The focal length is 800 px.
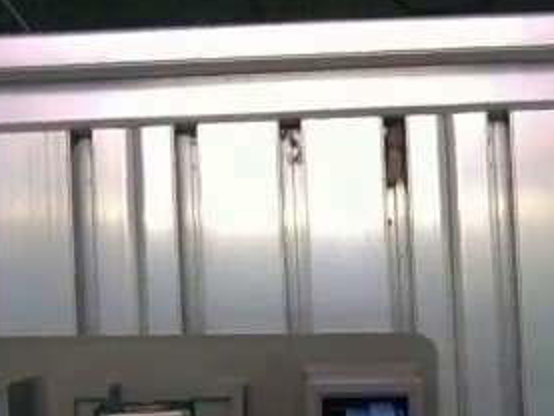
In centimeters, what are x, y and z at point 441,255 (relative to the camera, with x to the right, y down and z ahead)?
(6.3, 1.8, 29.9)

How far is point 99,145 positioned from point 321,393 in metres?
0.131

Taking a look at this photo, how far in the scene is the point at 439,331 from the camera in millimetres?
295

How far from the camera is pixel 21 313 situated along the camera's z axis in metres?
0.310

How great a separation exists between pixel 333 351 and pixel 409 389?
0.132 ft

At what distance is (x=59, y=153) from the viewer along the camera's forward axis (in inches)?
12.42

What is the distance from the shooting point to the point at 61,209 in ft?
1.027

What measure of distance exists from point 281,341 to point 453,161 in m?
0.095

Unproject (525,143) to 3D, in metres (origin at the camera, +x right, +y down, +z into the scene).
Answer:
(0.096, -0.025, 0.301)

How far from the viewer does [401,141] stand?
0.310m

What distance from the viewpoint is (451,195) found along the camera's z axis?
302 millimetres

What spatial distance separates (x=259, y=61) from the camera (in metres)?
0.313

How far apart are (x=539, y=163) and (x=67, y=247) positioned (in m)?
0.183

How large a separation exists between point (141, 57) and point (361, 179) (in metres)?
0.096

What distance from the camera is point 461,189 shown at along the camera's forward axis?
11.86 inches

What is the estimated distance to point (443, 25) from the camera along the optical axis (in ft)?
1.008

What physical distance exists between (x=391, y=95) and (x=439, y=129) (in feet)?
0.074

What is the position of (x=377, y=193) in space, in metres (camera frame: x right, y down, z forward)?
(0.039, -0.005, 0.304)
